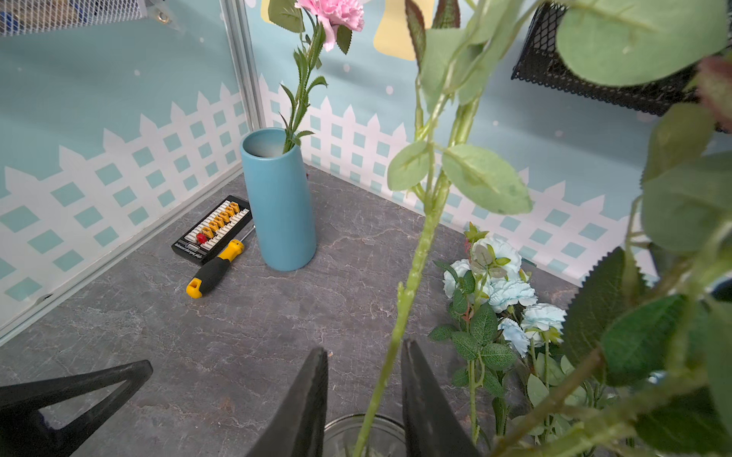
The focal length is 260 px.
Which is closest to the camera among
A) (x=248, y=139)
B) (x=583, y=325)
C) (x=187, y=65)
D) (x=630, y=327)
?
(x=630, y=327)

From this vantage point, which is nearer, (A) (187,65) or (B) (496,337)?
(B) (496,337)

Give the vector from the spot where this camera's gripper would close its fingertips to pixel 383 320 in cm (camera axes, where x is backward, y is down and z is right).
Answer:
(-31.9, 10.0, 3.7)

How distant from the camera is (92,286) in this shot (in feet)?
1.321

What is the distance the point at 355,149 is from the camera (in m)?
0.613

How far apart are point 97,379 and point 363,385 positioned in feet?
0.913

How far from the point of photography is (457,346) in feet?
1.155

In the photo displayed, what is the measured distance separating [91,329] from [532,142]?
0.735 metres

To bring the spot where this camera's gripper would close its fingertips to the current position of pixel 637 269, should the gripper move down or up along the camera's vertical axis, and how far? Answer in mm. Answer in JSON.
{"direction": "up", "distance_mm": 34}

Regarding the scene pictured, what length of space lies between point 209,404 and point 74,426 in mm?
159

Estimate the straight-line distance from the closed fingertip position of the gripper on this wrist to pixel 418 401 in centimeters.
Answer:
2.7

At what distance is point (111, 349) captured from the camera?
35.0 centimetres

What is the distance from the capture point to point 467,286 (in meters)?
0.418

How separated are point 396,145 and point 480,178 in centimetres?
49.0

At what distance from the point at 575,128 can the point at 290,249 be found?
0.487 metres

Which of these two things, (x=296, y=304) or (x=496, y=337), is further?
(x=296, y=304)

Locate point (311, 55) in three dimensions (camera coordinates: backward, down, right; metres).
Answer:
(-0.272, -0.165, -0.052)

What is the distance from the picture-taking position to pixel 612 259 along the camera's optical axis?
0.102 meters

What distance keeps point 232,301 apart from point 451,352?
0.351m

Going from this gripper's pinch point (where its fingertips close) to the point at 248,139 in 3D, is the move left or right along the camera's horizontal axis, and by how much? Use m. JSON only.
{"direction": "left", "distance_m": 0.143}

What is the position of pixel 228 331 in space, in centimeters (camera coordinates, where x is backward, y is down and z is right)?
(-38.0, 15.3, -19.5)

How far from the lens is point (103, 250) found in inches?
19.03

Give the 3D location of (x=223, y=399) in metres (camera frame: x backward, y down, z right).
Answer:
(-0.327, 0.213, -0.175)

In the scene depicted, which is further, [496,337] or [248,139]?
[496,337]

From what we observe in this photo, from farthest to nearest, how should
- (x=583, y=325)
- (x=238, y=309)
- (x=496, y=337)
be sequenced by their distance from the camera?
1. (x=238, y=309)
2. (x=496, y=337)
3. (x=583, y=325)

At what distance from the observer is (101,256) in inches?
18.96

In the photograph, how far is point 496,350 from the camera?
0.345 m
